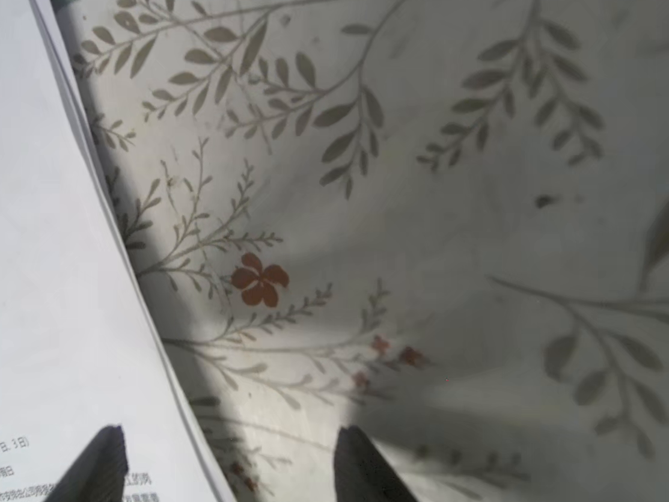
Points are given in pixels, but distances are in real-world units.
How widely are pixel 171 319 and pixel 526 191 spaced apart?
0.303 feet

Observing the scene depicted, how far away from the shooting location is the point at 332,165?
0.304ft

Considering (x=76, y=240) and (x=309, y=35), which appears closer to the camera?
(x=309, y=35)

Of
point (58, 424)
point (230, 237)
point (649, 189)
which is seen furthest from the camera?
point (58, 424)

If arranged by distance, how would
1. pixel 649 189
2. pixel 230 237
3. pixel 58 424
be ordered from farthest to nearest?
1. pixel 58 424
2. pixel 230 237
3. pixel 649 189

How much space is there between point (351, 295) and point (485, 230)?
30mm

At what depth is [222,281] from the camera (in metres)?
0.11

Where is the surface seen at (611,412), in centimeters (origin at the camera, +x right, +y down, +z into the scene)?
(4.9, 2.8, 9.4)

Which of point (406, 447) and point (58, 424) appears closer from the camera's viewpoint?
point (406, 447)

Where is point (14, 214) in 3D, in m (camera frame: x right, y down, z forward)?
(-0.106, -0.011, 0.113)

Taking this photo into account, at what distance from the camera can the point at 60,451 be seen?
0.448 feet

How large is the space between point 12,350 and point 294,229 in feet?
0.39

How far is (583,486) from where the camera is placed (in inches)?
3.89

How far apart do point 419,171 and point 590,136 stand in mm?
27

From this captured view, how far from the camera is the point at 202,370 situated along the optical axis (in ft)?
0.38

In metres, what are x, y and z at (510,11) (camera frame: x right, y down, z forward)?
(0.030, -0.040, 0.079)

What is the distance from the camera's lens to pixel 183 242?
0.11 m

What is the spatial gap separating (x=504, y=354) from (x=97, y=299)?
0.11m

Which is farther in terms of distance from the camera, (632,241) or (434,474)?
(434,474)

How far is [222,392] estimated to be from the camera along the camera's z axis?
11.6cm

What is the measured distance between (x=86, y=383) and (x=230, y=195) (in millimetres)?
85

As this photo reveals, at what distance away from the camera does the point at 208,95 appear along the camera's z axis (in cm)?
9.4

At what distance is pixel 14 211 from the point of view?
113 millimetres
